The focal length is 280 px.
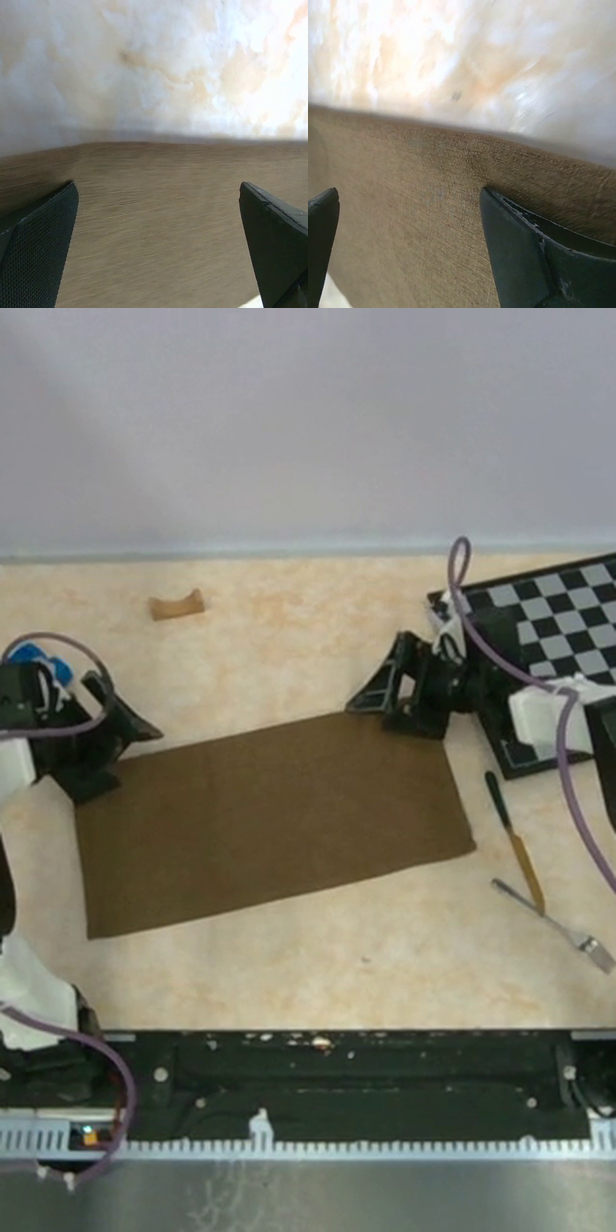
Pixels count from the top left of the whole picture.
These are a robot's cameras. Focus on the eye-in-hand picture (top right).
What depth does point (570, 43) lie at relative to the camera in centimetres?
11.6

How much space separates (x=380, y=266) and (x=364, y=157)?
10.3 centimetres

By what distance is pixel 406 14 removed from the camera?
0.592 ft

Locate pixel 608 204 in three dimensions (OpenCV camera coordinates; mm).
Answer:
(52, 18, 110)

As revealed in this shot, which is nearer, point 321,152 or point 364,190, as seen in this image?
point 364,190

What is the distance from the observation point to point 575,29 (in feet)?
0.37

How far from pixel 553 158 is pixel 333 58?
243 mm

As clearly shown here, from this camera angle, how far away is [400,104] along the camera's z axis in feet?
0.65

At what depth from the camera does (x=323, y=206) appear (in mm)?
110

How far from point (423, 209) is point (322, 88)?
206mm

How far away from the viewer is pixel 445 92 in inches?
6.53

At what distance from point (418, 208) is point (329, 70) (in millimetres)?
188

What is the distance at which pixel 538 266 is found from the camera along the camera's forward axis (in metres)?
0.09

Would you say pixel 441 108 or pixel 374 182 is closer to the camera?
pixel 441 108

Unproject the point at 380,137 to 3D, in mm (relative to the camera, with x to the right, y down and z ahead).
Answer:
(-66, -13, 217)

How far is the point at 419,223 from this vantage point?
0.639 ft

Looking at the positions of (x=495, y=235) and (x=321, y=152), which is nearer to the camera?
(x=495, y=235)

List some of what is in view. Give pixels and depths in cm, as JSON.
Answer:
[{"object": "cloth", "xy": [433, 160], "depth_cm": 17.6}]
